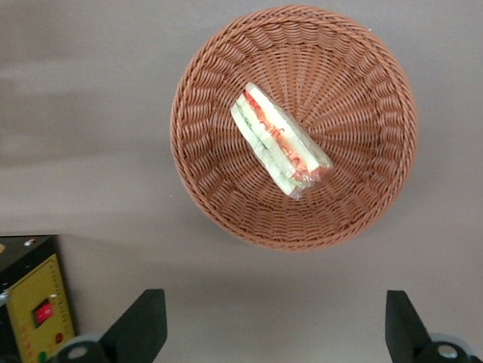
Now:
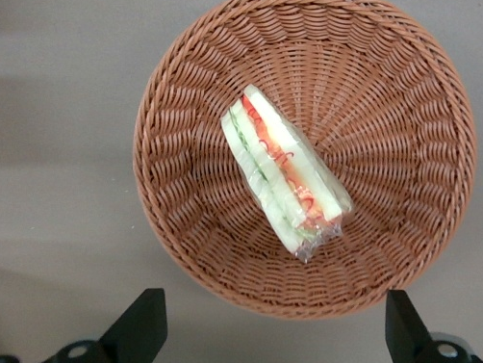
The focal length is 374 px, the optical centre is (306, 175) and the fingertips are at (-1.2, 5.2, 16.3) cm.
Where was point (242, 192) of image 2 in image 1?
[251, 162]
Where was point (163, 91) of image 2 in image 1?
[188, 93]
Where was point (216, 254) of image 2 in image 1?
[236, 209]
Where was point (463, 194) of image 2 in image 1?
[410, 149]
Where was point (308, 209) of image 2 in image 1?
[296, 165]
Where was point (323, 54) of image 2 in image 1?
[301, 54]
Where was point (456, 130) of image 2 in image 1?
[400, 103]
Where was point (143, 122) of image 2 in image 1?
[176, 116]
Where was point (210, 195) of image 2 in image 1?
[227, 167]
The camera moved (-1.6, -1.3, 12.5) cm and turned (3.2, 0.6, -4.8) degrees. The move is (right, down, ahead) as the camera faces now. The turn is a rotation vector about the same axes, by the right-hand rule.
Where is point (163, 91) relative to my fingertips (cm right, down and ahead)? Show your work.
In image 1: (188, 93)
Lens distortion: small
Without the rotation = (188, 93) rotated by (-3.2, -0.6, 4.8) degrees = (191, 105)
Shift in x = 191 - 163 = 28 px
Pixels from centre = 191 - 306 = -115 px
Depth = (focal length * move right - pixels from centre * move ahead) / shift = (374 * (-1.6) - (-115) * 12.5) / 28 = (-598.4 - (-1437.5)) / 28 = 839.1 / 28 = 30.0 cm
Right of the camera = (x - centre x) * depth / focal length = (163 - 306) * 30.0 / 374 = -11.5 cm
Down from the camera = (y - centre y) * depth / focal length = (91 - 175) * 30.0 / 374 = -6.7 cm
From the fingertips = (right, down, depth) - fingertips = (-11.5, -6.7, 30.0) - (-1.2, 5.2, 16.3) = (-10.3, -11.9, 13.7) cm
Between the fingers? no
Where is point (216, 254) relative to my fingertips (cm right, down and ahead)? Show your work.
In image 1: (236, 209)
Lens distortion: small
Without the rotation = (236, 209) rotated by (-3.2, -0.6, 4.8) degrees = (228, 224)
Shift in y = 224 - 254 = -30 px
Pixels from centre = 224 - 175 = 49 px
Depth = (focal length * move down - pixels from centre * move ahead) / shift = (374 * (-1.3) - 49 * 12.5) / (-30) = (-486.2 - 612.5) / (-30) = -1098.7 / (-30) = 36.6 cm
Right of the camera = (x - centre x) * depth / focal length = (216 - 306) * 36.6 / 374 = -8.8 cm
Down from the camera = (y - centre y) * depth / focal length = (254 - 175) * 36.6 / 374 = 7.7 cm
From the fingertips = (right, down, depth) - fingertips = (-8.8, 7.7, 36.6) - (-1.2, 5.2, 16.3) = (-7.6, 2.5, 20.3) cm
Between the fingers? no
